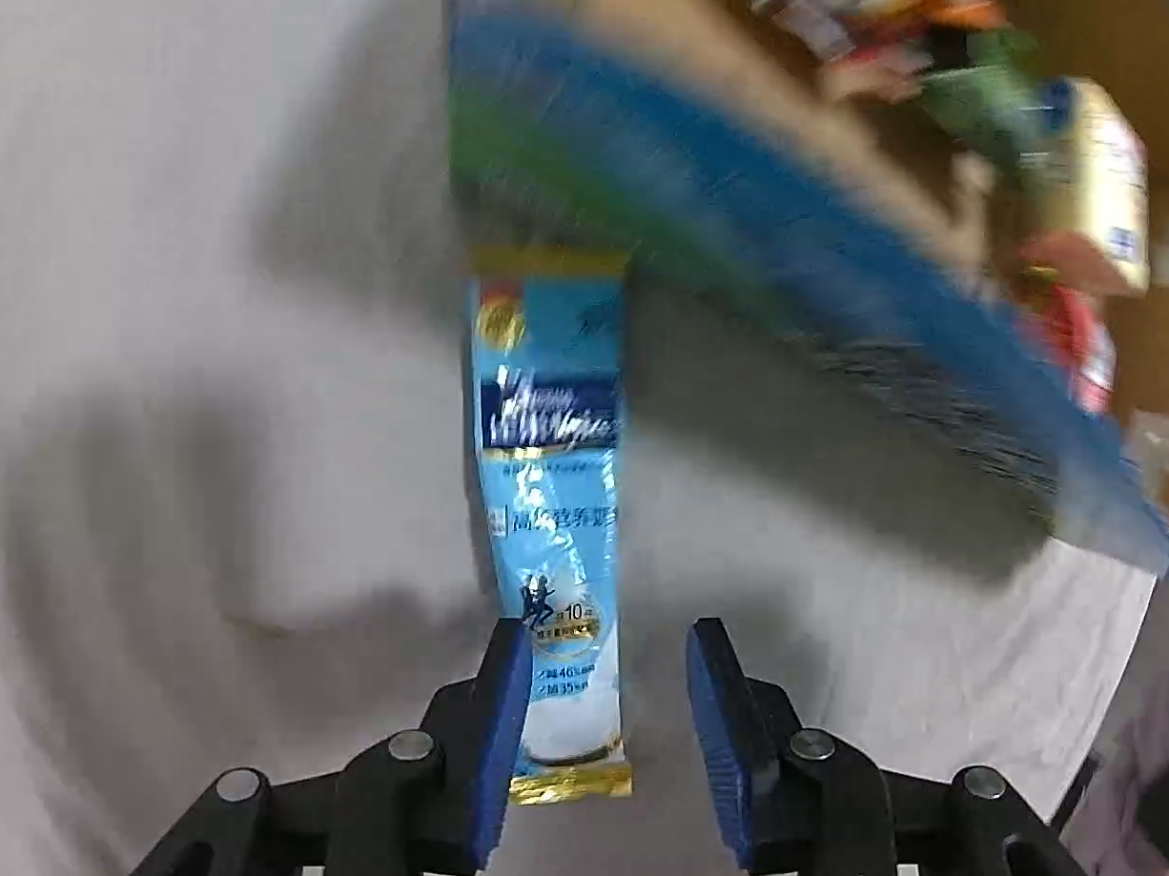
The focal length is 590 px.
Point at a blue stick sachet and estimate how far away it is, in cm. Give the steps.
Pixel: (551, 500)
Edge pixels: (486, 527), (617, 525)
Apparent size = sqrt((617 - 486)**2 + (527 - 525)**2) = 131 px
True size ~ 3.4 cm
Depth = focal length * true size / apparent size = 590 * 3.4 / 131 = 15.3 cm
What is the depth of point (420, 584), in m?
0.155
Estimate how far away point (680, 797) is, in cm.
18.8
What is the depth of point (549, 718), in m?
0.158
